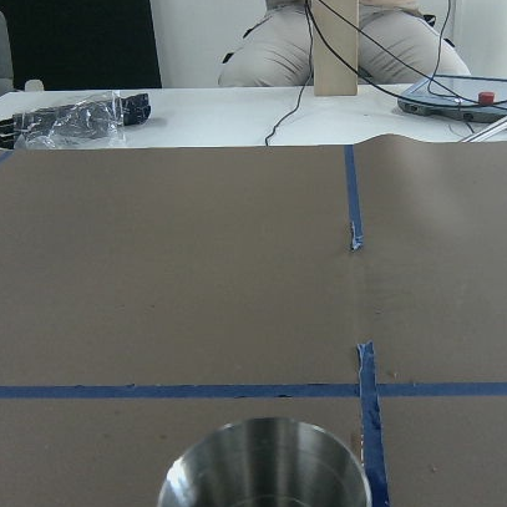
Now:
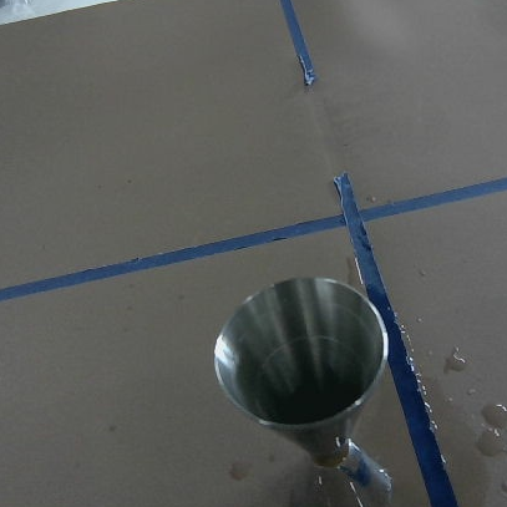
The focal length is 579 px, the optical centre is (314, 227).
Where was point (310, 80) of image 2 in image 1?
[357, 245]
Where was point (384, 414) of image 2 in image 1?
out of view
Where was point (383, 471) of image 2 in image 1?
out of view
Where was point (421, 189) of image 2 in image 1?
[448, 375]
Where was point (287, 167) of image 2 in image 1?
[312, 323]
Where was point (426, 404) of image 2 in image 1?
out of view
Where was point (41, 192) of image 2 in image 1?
[67, 299]
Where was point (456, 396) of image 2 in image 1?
out of view
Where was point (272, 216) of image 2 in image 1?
[283, 370]
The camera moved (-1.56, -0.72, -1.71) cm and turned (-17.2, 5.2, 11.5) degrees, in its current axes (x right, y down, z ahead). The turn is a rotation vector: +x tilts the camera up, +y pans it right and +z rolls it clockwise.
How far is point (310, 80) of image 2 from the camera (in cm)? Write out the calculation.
Same point in image 1: (357, 245)
Lens distortion: small
Without the rotation = (357, 245) rotated by (17.2, -5.2, -11.5) degrees = (290, 65)
Disparity in x = 290 - 310 = -20 px
Pixels from centre = 290 - 314 = -24 px
Depth = (focal length * move right - pixels from centre * move ahead) / disparity = (579 * (-1.56) - (-24) * (-1.71)) / (-20) = (-903.24 - 41.04) / (-20) = -944.28 / (-20) = 47.2 cm
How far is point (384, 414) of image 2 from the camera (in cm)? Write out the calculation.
Same point in image 1: out of view, so can't triangulate
Depth by eye ~ 26.3 cm
